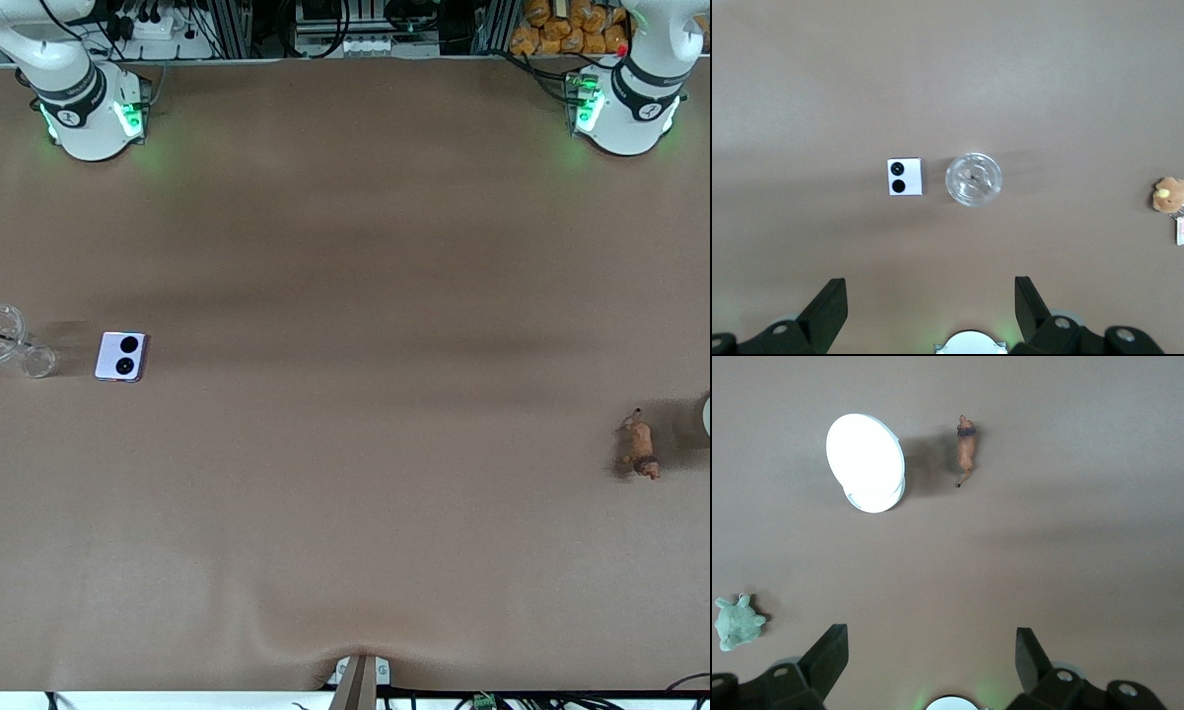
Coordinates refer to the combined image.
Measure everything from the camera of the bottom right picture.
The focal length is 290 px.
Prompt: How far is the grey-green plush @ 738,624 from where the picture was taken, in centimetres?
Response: Around 63.4 centimetres.

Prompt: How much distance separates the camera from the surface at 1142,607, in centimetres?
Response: It's roughly 64.3 centimetres from the lens.

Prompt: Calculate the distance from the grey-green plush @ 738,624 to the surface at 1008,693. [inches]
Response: 25.6 inches

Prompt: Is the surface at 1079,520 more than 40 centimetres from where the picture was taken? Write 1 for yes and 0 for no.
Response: 1

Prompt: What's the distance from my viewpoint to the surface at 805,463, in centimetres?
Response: I'd say 57.9 centimetres.

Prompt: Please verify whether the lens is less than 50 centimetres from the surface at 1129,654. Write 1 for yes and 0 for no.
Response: 0

